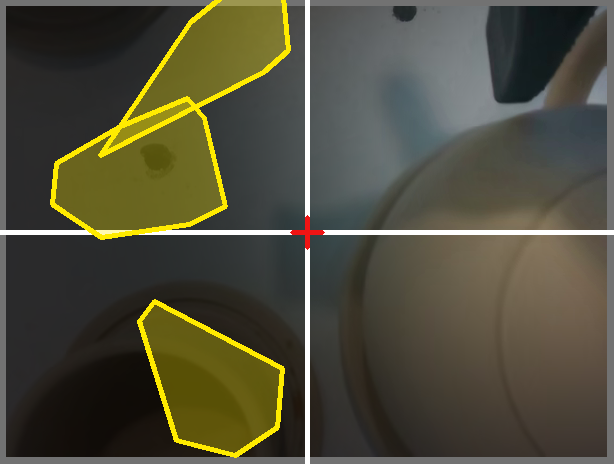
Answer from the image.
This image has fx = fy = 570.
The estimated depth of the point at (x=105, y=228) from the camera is 17.2cm.
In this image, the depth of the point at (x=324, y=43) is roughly 16.8cm.
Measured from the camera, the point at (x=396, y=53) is 16.9cm away.
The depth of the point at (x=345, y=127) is 17.0cm.
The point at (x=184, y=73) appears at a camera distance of 16.9cm.
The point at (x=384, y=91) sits 17.0cm from the camera.
